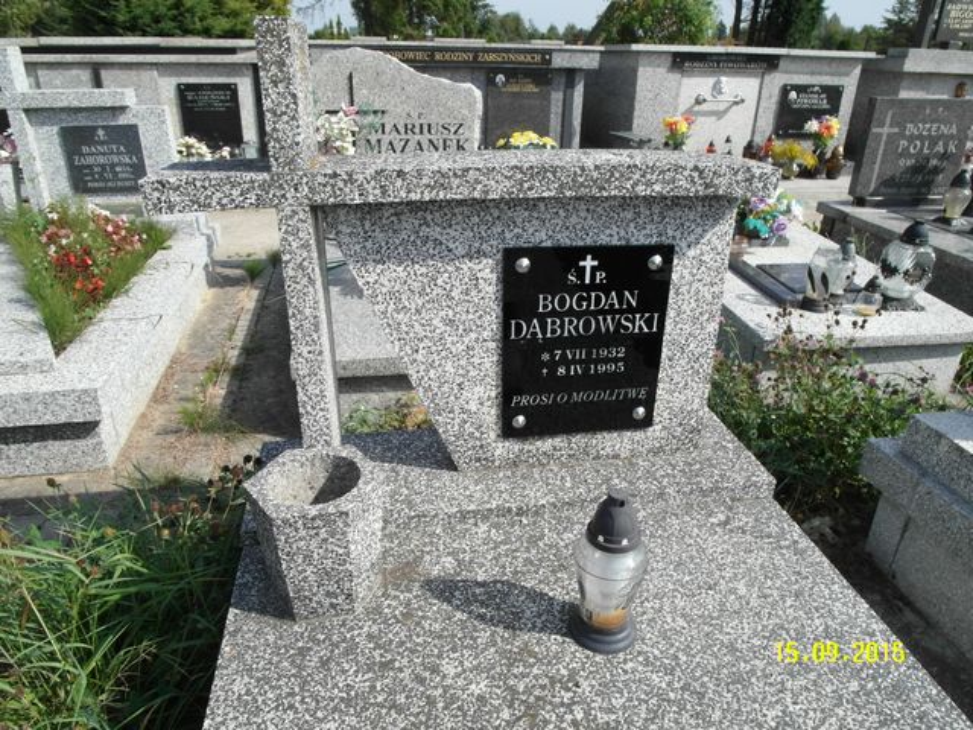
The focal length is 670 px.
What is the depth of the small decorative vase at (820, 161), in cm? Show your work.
Endpoints: (820, 146), (819, 176)
True size: about 31.2 cm
Size in the image = sqrt((820 - 819)^2 + (176 - 146)^2) = 30 px
Distance from the camera = focal length * true size / size in the image = 670 * 31.2 / 30 = 696.8 cm
